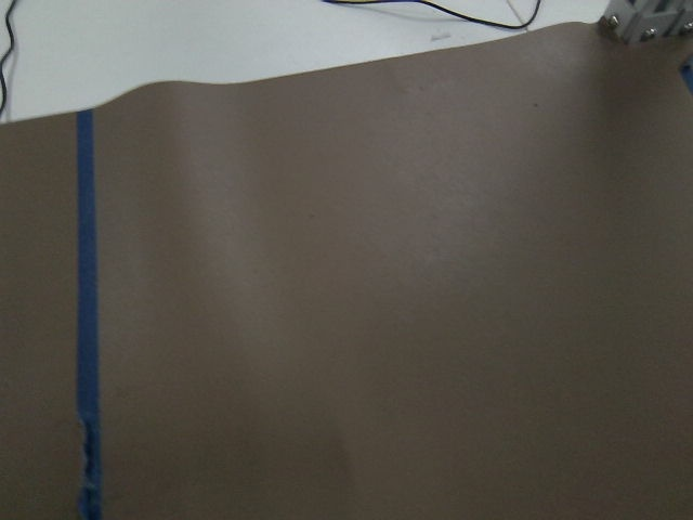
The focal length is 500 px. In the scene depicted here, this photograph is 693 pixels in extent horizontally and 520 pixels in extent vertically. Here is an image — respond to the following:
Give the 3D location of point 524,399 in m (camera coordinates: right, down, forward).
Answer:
(0.086, 0.066, 0.245)

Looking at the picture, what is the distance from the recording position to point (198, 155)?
273mm

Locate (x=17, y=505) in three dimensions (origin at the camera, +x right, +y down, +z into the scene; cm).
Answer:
(-12.8, 9.4, 19.4)

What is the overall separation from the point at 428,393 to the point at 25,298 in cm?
18.8

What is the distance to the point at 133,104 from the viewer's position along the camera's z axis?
277 mm

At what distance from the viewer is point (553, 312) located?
0.263 metres

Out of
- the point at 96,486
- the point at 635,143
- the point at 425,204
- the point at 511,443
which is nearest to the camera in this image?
the point at 96,486

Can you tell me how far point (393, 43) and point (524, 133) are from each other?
110 millimetres

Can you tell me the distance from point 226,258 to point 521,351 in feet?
0.509

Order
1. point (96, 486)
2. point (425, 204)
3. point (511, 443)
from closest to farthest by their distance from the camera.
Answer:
point (96, 486) < point (511, 443) < point (425, 204)

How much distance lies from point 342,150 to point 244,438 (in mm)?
161

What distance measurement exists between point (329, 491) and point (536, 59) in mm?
293

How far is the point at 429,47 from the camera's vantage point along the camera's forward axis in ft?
1.139

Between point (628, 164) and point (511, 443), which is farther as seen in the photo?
point (628, 164)

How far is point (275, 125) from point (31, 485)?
20.7 cm

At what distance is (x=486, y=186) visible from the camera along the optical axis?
0.959ft

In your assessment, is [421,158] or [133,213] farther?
[421,158]

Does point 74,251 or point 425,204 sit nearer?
point 74,251

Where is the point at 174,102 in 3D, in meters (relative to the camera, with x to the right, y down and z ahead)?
(-0.097, -0.090, 0.284)

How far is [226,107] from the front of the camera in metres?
0.290

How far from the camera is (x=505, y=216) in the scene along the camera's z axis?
285 millimetres

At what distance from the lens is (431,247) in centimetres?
27.2

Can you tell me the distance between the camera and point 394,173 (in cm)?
28.8
